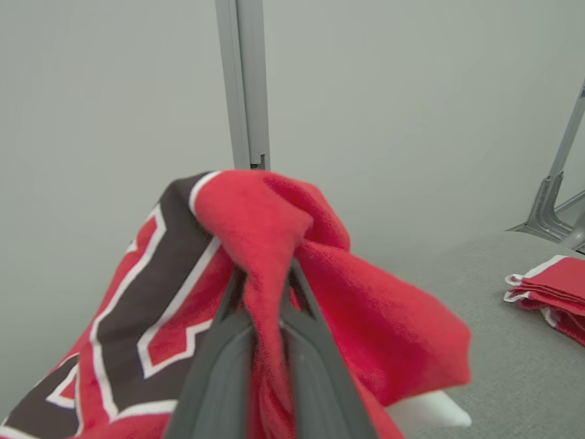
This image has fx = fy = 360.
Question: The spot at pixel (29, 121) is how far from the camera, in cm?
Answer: ~40.2 cm

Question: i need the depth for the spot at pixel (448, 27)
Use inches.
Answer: ~26.2 in

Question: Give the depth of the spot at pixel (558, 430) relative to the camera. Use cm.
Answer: ~35.1 cm

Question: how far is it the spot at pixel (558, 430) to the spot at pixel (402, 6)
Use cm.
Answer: ~61.7 cm

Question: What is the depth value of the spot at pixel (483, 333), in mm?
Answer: ~467 mm

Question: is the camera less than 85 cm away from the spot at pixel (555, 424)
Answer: yes

